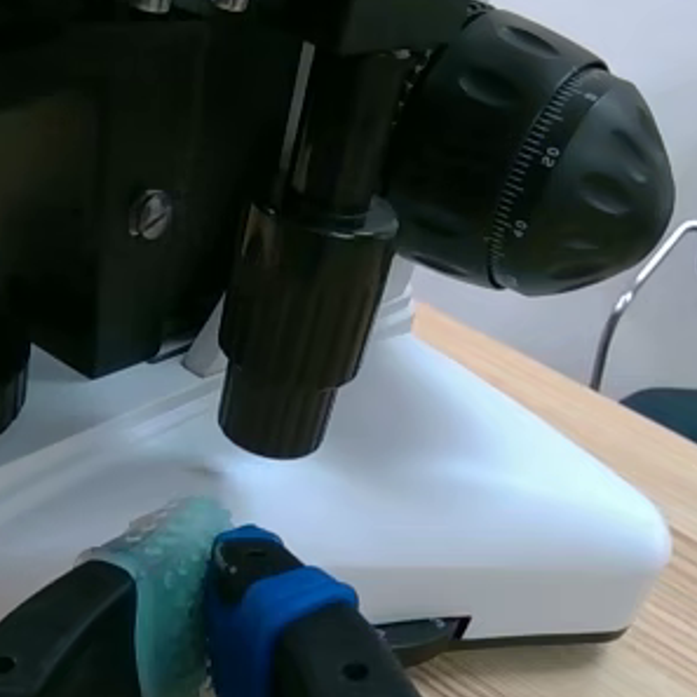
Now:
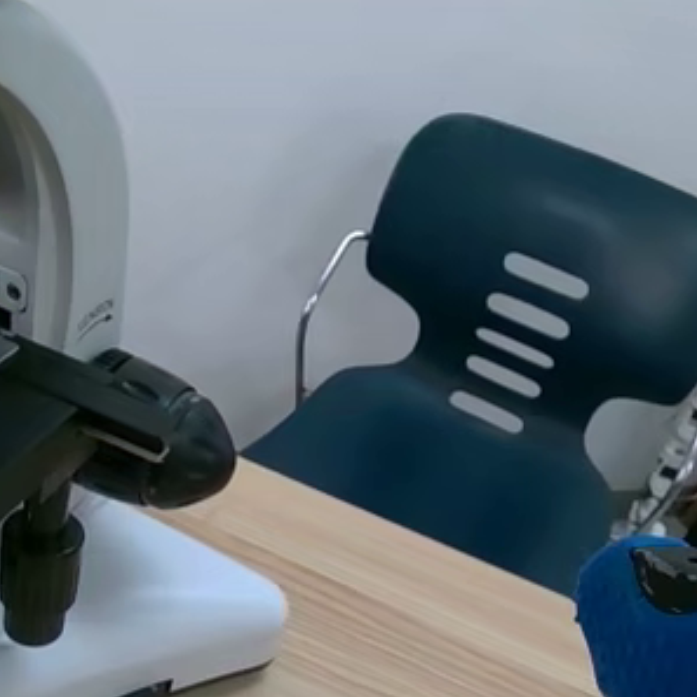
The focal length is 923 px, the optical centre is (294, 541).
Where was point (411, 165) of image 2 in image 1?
out of view
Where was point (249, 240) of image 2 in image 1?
hidden
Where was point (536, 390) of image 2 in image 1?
out of view
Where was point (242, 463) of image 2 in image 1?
[574, 386]
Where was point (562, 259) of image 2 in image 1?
out of view
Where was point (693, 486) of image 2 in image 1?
out of view
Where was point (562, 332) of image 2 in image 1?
out of view
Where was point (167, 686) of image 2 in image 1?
[461, 626]
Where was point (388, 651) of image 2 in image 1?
out of view
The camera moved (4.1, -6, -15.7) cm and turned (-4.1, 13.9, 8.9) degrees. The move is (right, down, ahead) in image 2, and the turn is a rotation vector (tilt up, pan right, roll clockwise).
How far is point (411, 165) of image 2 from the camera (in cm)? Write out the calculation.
In image 1: out of view, so can't triangulate
Depth ≈ 110.3 cm
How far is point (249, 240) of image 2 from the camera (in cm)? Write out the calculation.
In image 1: hidden, so can't triangulate
Depth ≈ 122.1 cm
